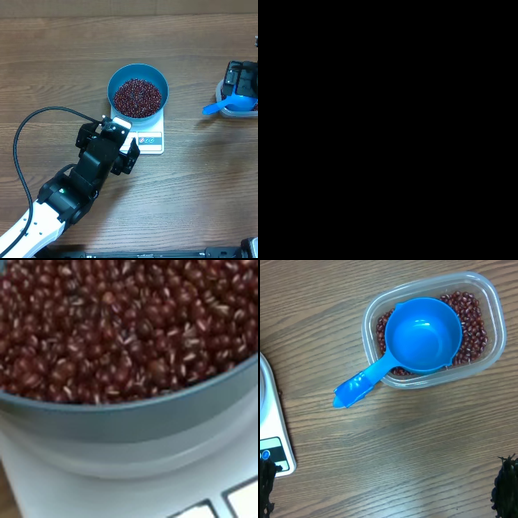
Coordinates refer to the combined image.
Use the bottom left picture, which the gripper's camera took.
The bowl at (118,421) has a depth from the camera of 0.19 m.
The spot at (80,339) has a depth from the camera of 0.25 m.
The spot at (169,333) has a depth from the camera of 0.25 m.
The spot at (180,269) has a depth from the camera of 0.26 m.
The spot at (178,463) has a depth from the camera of 0.24 m.
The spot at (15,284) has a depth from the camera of 0.27 m.
